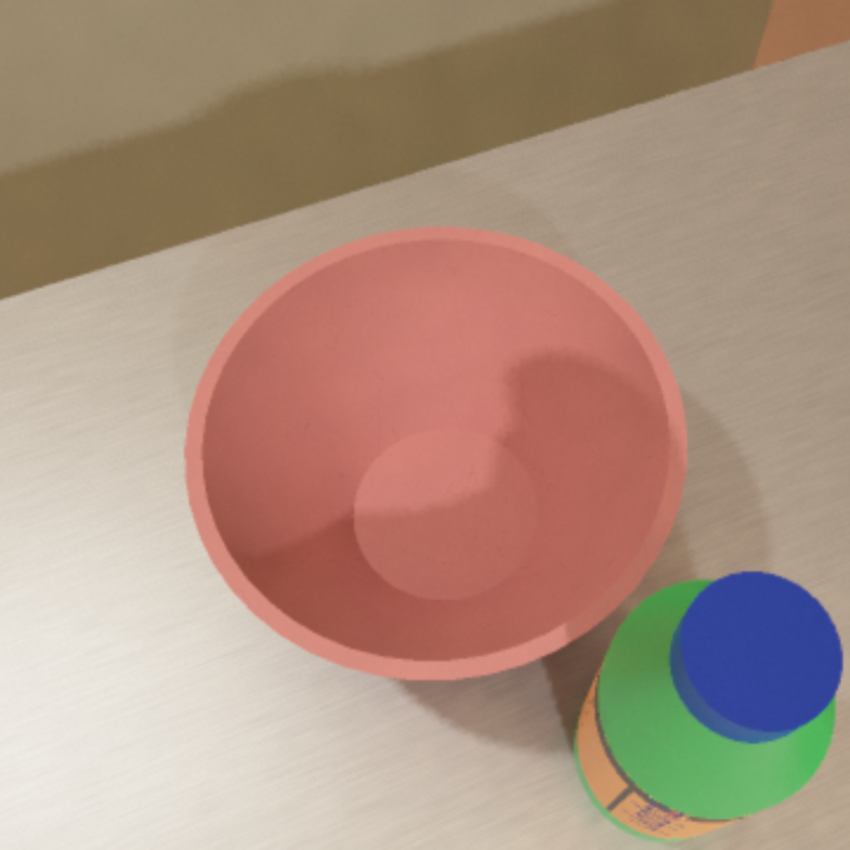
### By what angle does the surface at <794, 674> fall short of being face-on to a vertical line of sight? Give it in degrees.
0

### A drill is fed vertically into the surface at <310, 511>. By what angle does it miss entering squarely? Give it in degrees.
57

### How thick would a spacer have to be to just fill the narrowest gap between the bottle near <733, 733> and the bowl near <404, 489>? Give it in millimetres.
6

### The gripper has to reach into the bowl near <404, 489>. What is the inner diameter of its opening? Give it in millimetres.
127

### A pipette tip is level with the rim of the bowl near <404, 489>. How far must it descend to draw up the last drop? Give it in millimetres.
61

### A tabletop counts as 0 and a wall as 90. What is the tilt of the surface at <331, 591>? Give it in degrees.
59

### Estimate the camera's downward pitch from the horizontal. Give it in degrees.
63

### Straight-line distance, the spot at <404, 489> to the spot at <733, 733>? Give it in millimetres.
167

